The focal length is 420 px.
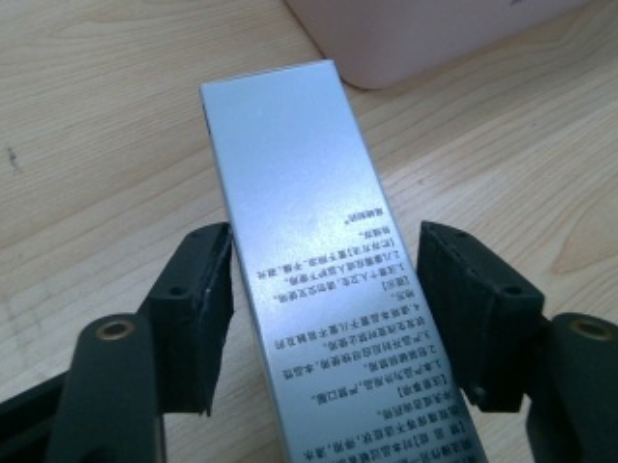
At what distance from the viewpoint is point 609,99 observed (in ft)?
0.749

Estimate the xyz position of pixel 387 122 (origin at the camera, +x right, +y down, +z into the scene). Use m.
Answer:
(0.038, -0.054, 0.209)

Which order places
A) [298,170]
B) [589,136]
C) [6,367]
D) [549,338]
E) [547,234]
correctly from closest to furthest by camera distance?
[549,338]
[298,170]
[6,367]
[547,234]
[589,136]

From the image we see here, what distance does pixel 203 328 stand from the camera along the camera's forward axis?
2.97 inches

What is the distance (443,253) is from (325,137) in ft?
0.116

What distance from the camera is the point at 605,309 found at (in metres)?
0.184

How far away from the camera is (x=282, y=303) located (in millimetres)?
81

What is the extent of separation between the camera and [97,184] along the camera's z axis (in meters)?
0.184

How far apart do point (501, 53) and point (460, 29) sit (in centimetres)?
4.8

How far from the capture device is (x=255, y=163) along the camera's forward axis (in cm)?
8.9

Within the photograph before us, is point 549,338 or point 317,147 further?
point 317,147

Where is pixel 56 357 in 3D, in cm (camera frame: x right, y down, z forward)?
(-9.8, 4.9, 15.6)

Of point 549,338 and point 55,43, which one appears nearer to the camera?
point 549,338

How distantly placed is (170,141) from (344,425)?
6.32 inches

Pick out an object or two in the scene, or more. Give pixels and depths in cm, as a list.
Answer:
- silver carton [296, 240]: 8.5 cm

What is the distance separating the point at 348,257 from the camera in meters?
0.085

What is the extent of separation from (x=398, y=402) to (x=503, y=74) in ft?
0.683

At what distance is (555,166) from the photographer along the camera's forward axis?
0.209m
